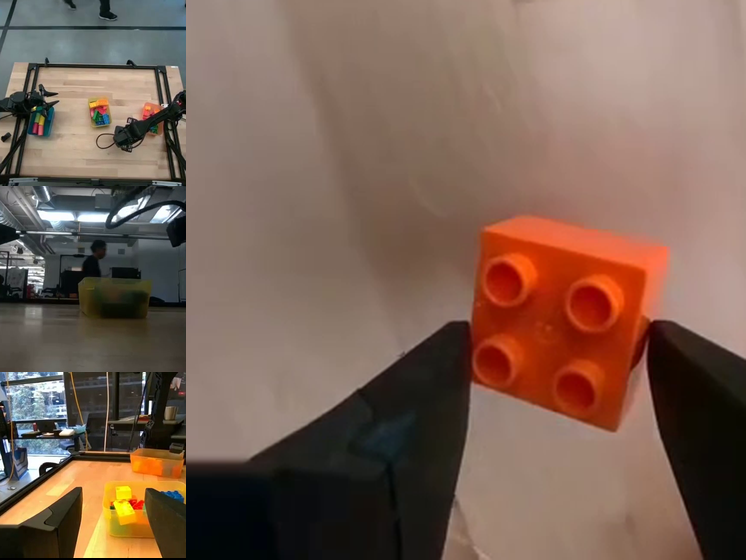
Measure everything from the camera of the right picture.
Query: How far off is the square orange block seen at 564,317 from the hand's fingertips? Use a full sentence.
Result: From the fingertips, the distance to the square orange block seen at 564,317 comes to 1.4 centimetres.
